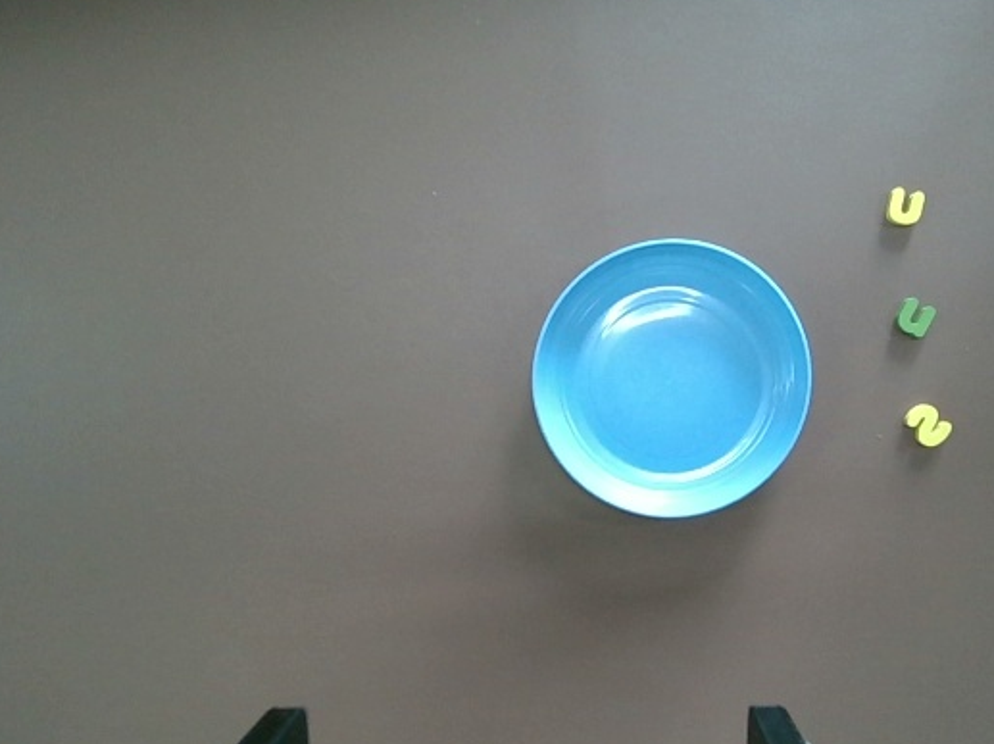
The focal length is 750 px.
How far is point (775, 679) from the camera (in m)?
0.576
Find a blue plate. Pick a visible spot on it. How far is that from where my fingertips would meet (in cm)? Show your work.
Where the fingertips would meet: at (530, 722), depth ≈ 16.4 cm
Blue plate: at (671, 364), depth ≈ 54.5 cm
Forward = object depth − fingertip depth = 54.5 − 16.4 = 38.1 cm
Right of the fingertips ≈ 8.0 cm
Down from the fingertips ≈ -11.8 cm
Straight-line distance = √(forward² + right² + down²) = √(38.1² + 8.0² + (-11.8)²) = 40.7 cm
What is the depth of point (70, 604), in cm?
58.1
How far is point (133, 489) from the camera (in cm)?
56.9
